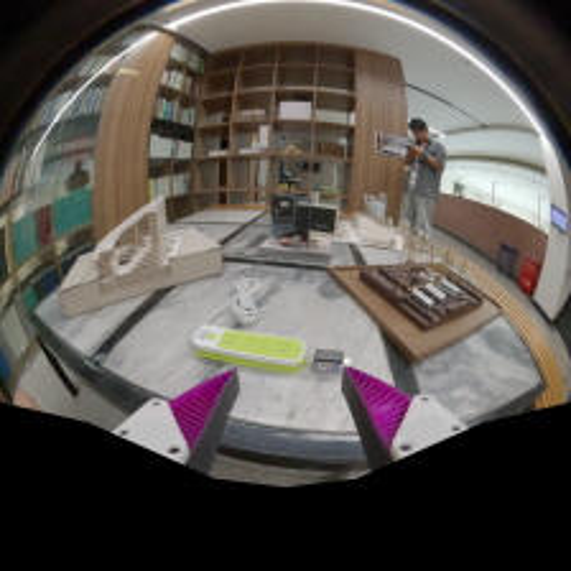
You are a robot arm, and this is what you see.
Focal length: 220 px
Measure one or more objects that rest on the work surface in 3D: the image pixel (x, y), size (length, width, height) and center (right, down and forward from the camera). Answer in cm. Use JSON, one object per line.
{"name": "green white power strip", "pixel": [212, 342], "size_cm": [19.3, 5.7, 2.9], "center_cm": [-6.4, 11.4, 37.2]}

